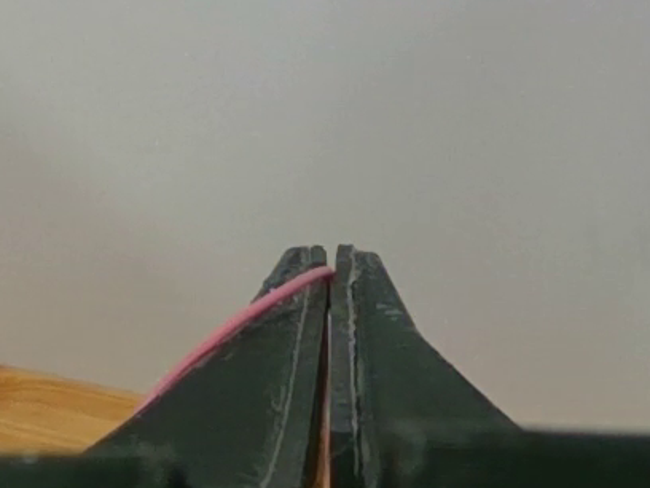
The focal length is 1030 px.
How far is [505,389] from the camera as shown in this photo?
58.2cm

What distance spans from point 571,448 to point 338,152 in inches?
17.33

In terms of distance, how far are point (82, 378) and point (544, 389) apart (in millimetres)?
313

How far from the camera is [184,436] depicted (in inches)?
3.26

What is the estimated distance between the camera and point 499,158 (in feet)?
1.478

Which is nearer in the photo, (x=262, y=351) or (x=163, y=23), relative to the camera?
(x=262, y=351)

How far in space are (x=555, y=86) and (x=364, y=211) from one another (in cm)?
12.4

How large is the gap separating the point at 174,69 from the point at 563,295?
218 mm

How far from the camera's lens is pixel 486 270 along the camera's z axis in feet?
1.672

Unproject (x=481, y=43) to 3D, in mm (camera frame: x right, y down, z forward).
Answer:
(62, -80, 405)

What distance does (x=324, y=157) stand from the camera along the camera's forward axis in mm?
479

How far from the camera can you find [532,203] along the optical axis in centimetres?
46.6

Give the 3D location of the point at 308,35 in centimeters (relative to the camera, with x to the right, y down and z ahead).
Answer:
(-0.7, -8.7, 42.5)

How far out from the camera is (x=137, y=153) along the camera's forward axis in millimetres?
512

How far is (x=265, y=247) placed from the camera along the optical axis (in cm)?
54.2

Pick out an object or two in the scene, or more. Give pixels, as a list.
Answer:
- thin red cable (263, 302)

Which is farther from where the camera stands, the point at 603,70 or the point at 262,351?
the point at 603,70
